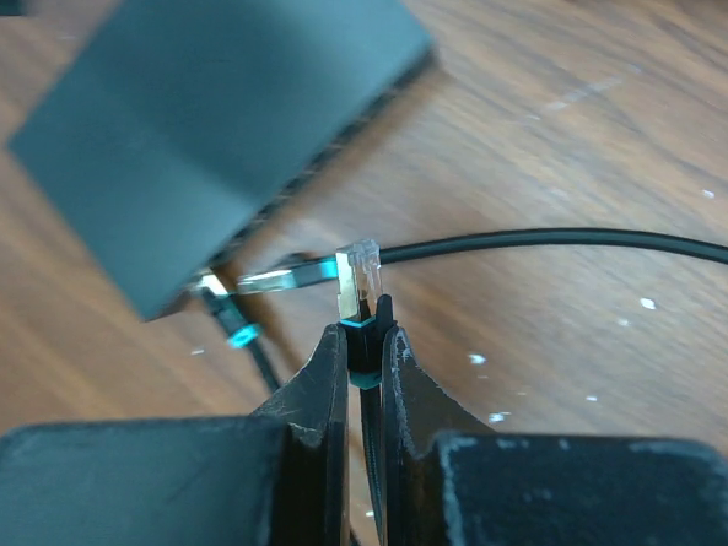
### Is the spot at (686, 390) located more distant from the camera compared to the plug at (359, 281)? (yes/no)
yes

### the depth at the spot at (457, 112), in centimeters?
~18.8 centimeters

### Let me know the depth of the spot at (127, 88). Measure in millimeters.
~191 millimeters

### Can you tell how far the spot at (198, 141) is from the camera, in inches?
~7.4 inches

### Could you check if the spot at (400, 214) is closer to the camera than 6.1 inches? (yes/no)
no

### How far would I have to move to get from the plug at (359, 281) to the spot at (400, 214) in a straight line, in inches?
~2.8 inches

